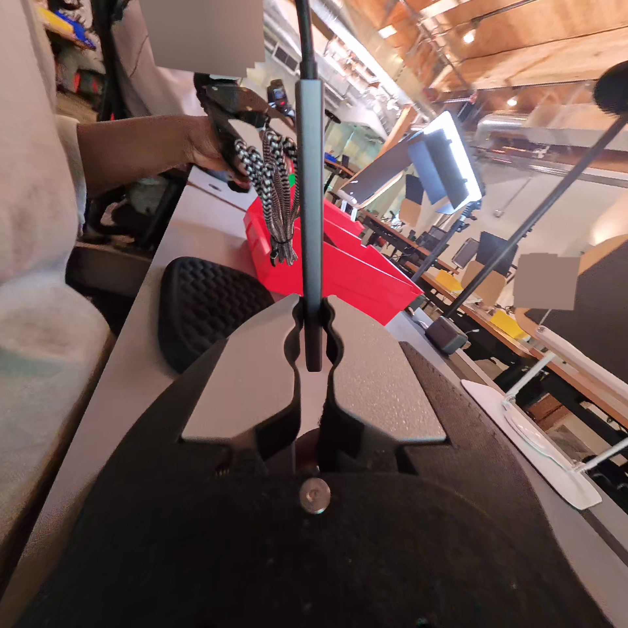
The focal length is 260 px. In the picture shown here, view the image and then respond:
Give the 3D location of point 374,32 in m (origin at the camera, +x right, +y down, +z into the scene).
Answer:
(0.867, -4.024, 3.763)

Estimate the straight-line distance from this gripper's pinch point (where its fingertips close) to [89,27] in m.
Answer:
4.94

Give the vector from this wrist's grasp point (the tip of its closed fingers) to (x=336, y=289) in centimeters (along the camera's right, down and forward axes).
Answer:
(3.6, -3.0, 27.6)

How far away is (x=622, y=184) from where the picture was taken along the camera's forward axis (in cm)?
356.1

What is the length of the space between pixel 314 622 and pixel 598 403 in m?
1.82

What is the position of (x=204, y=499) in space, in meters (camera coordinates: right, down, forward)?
(-0.020, 0.035, 0.049)

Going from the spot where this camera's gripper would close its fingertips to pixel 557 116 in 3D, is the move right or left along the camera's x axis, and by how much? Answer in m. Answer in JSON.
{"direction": "right", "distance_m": 2.746}

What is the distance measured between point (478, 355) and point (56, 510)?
2.60 m

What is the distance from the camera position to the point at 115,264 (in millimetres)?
338

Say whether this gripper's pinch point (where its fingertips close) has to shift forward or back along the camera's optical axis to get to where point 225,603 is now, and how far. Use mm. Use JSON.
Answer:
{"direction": "back", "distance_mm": 107}

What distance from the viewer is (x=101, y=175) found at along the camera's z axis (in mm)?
337

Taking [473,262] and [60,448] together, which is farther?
[473,262]

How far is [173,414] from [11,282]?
0.551ft

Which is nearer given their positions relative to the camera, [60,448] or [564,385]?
[60,448]

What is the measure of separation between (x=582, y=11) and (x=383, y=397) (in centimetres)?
475.0

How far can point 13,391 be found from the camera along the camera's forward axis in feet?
0.41

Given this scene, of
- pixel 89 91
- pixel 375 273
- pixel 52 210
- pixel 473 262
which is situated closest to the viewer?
pixel 52 210

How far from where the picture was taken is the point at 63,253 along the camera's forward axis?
19.9 centimetres

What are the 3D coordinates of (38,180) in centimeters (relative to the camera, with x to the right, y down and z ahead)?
(-16.0, -7.7, 15.3)

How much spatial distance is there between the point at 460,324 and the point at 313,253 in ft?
6.83

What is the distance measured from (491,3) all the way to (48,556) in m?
5.22

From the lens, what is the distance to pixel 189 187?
0.58 meters

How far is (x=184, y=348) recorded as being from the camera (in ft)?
0.65

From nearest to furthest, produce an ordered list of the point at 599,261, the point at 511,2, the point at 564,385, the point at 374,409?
the point at 374,409, the point at 599,261, the point at 564,385, the point at 511,2

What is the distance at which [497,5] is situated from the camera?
3.05m

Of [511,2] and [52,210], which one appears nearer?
[52,210]

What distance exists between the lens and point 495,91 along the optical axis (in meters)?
3.98
